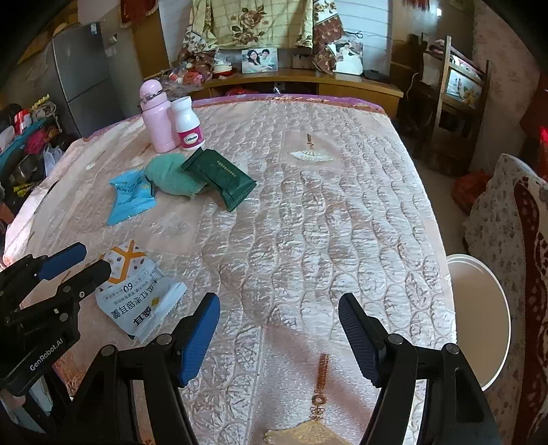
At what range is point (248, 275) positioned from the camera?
0.204 metres

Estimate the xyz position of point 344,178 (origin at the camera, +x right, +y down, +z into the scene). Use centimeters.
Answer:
(9.9, -9.3, 28.9)

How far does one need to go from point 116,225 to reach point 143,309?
176mm

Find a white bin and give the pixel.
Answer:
(480, 315)

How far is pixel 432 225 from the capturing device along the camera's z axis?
0.232 m

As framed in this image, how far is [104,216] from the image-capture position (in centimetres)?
27.9

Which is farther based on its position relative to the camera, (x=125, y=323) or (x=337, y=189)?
(x=337, y=189)

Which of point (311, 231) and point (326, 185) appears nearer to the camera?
point (311, 231)

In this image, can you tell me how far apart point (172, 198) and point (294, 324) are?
243 mm

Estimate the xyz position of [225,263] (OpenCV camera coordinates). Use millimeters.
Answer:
(-53, 23, 213)

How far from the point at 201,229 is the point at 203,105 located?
0.575 meters

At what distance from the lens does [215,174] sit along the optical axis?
24.2 cm

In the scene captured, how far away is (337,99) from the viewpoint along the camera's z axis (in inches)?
21.45

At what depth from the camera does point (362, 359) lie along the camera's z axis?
0.077 meters

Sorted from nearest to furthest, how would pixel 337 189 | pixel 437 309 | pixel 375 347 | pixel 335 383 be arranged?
pixel 375 347
pixel 335 383
pixel 437 309
pixel 337 189

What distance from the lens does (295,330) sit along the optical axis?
170 millimetres

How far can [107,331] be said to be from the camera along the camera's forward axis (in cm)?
16.5

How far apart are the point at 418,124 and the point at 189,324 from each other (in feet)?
5.401
